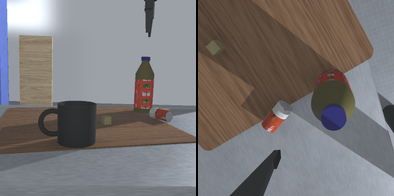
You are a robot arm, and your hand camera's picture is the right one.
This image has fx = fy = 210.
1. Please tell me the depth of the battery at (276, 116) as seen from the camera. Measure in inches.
16.7
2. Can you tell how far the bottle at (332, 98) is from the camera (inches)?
10.5
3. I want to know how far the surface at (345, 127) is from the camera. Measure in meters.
0.447
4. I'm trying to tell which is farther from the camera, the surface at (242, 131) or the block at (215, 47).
surface at (242, 131)
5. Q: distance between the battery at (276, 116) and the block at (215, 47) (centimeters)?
17.1
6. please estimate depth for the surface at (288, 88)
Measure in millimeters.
440
